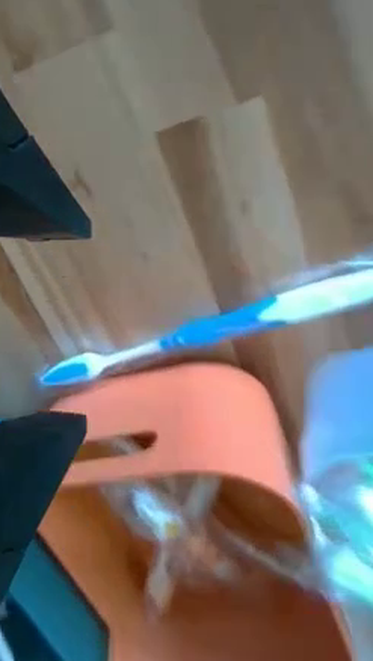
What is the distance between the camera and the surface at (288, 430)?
267 mm
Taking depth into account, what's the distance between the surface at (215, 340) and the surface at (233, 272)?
36 mm
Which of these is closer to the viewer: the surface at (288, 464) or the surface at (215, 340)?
the surface at (288, 464)
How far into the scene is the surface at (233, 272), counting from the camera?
218 mm
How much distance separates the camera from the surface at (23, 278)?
236 mm
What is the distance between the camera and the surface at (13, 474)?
76 mm
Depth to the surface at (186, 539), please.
264 mm
